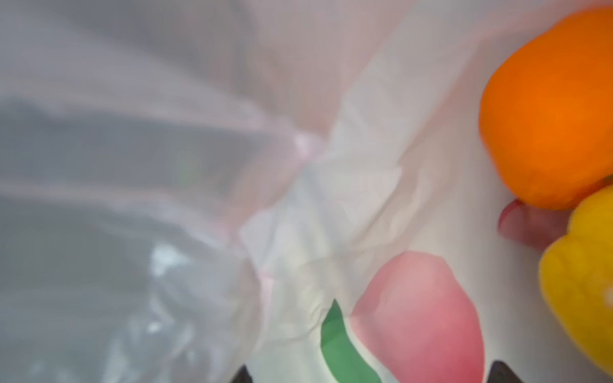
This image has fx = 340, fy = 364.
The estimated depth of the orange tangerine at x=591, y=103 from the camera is 3.5 inches.
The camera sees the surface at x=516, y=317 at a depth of 5.9 inches.
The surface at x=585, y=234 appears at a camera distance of 3.7 inches.
